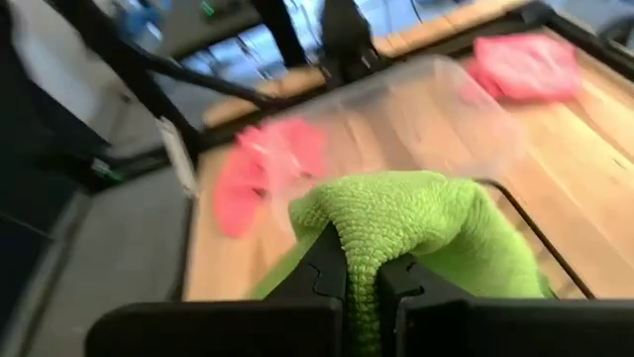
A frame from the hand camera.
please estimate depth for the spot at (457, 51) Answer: 0.625 metres
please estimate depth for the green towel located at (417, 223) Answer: 0.089 metres
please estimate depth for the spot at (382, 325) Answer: 0.070 metres
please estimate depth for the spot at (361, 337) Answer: 0.073 metres
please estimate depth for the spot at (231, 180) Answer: 0.595 metres
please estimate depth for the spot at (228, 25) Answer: 0.947 metres
